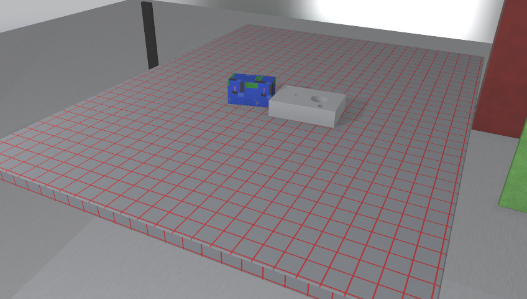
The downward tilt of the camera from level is 30°.
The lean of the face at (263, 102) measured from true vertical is 0°.
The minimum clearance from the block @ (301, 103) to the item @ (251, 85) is 0.011 m.
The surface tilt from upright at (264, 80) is 90°.
